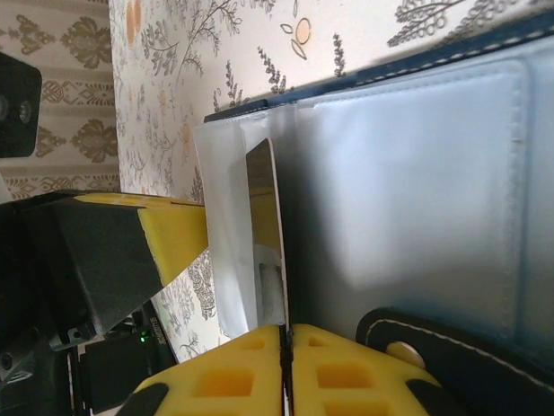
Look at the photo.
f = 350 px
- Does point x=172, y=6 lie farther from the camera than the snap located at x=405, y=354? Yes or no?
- Yes
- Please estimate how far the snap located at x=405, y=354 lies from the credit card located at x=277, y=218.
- I'd say 4.7 centimeters.
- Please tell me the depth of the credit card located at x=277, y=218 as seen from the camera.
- About 10.0 centimeters from the camera.
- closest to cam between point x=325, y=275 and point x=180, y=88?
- Looks like point x=325, y=275.
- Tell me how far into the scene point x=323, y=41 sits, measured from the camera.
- It's 9.6 centimeters away.
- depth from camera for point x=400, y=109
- Depth: 7.6 centimeters.
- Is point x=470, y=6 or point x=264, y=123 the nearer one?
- Point x=470, y=6 is closer to the camera.
